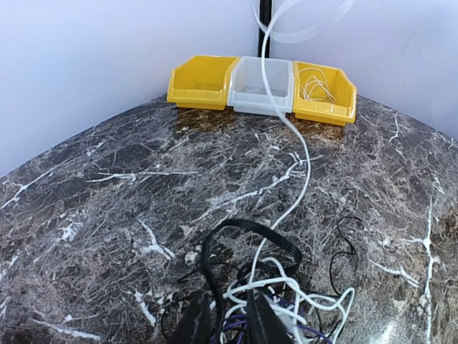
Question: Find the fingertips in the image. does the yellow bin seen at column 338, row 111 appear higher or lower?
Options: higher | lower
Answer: higher

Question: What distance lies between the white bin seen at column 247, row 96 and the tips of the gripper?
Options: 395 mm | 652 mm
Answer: 395 mm

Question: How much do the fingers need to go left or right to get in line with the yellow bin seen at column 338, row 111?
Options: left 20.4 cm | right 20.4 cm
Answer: right 20.4 cm

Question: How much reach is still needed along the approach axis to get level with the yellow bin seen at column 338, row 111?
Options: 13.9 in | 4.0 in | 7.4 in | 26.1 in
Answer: 13.9 in

